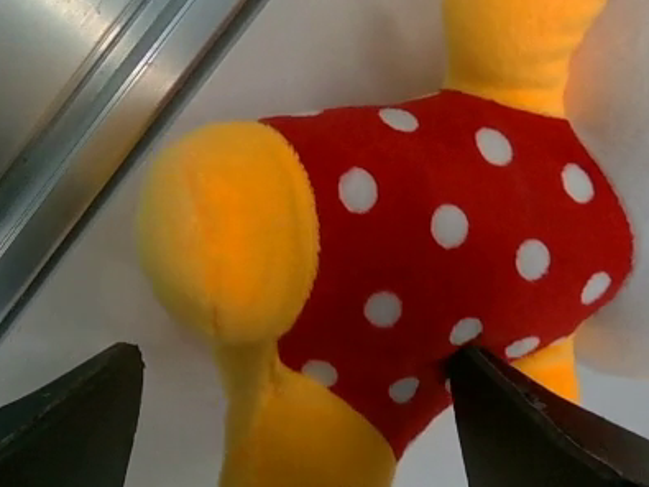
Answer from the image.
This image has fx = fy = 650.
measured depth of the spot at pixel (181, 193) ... 10 cm
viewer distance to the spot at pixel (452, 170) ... 12 cm
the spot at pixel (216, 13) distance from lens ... 14 cm
